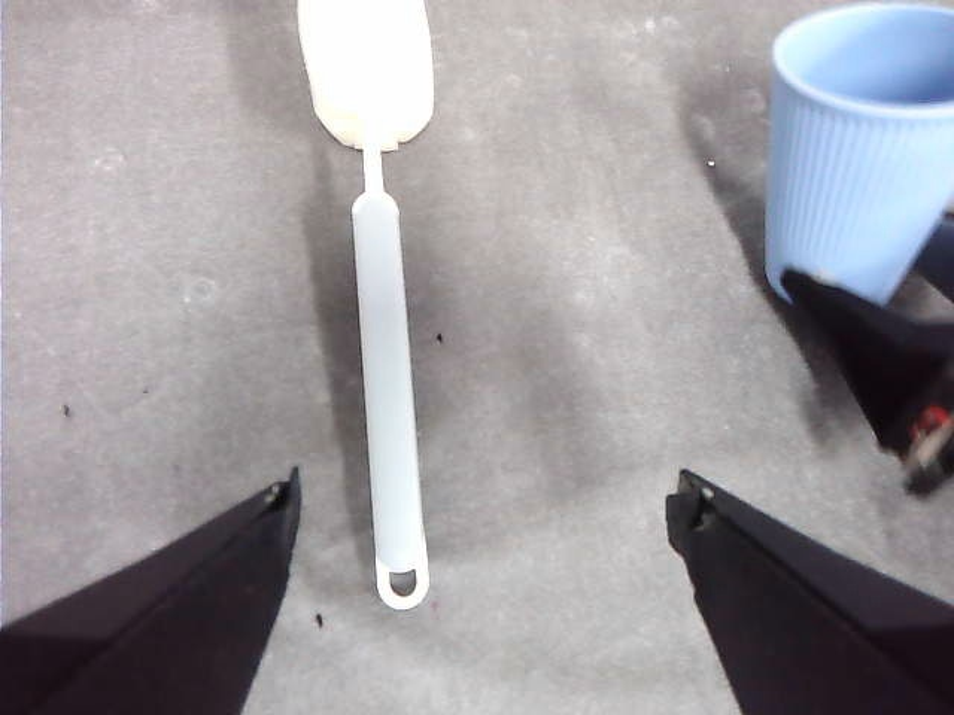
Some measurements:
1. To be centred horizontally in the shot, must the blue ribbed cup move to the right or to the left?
left
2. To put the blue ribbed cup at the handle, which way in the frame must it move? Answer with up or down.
down
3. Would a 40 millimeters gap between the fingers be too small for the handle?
no
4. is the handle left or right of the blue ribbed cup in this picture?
left
